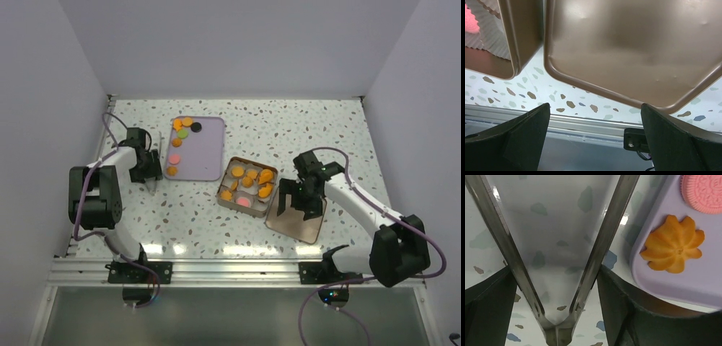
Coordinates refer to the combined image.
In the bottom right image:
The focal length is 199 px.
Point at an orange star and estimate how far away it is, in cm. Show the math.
Position in the image: (673, 244)
Edge pixels: (651, 269), (695, 225)
Span in the image = sqrt((695 - 651)**2 + (269 - 225)**2) = 62 px
Actual span ~ 4.1 cm
Depth = focal length * actual span / span in the image = 199 * 4.1 / 62 = 13.2 cm
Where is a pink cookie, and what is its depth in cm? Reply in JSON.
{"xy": [706, 175], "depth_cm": 11.4}
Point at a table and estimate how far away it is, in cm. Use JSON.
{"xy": [554, 183], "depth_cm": 12.2}
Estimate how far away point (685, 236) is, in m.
0.130
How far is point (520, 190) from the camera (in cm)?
12.3
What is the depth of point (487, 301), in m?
0.092
